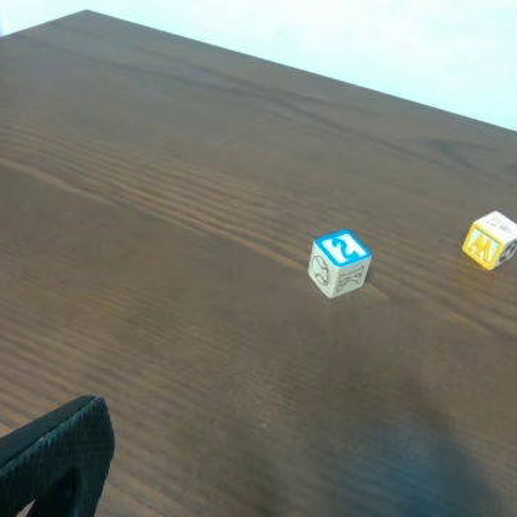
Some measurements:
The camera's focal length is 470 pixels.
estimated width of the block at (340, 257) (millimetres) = 45
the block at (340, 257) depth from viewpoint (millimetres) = 303
